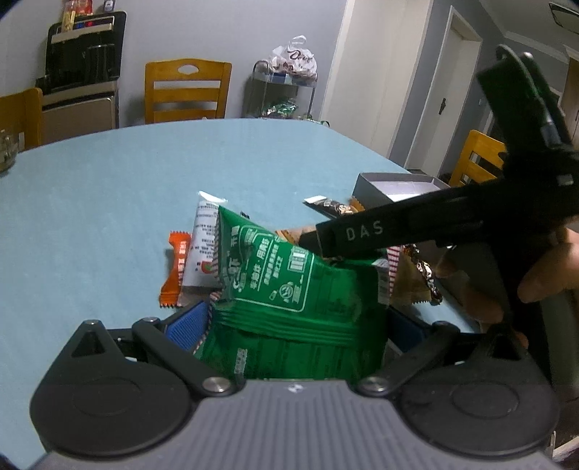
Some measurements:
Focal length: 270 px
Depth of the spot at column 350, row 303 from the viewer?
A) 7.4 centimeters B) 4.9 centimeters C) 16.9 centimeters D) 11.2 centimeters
D

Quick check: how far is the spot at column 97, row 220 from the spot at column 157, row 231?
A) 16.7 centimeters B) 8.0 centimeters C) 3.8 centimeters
B

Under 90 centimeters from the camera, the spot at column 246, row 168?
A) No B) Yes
B

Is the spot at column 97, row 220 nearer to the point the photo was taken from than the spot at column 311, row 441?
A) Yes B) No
B

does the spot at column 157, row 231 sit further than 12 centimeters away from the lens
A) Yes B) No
A

